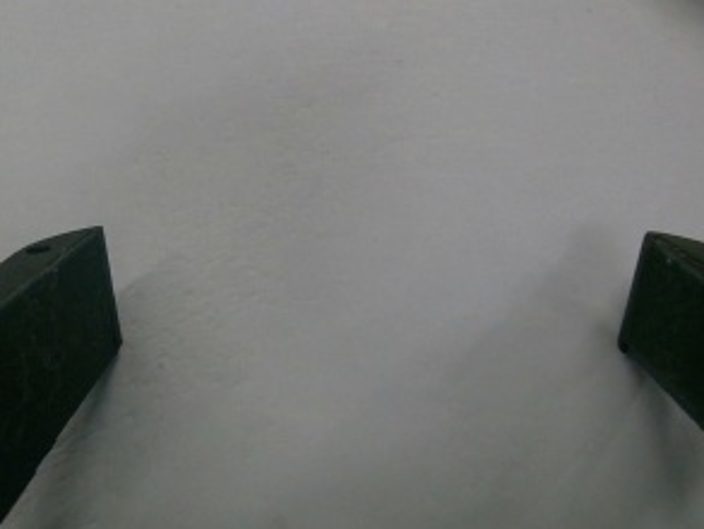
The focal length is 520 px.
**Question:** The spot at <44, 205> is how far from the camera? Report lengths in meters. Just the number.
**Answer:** 0.105

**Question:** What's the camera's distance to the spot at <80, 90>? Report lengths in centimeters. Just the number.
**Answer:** 11.7

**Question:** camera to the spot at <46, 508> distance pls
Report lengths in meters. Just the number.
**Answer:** 0.083

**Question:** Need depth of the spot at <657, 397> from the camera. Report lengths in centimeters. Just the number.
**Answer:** 9.6

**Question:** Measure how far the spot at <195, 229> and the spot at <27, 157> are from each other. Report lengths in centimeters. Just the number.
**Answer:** 4.2

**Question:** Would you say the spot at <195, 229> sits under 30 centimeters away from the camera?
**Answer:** yes

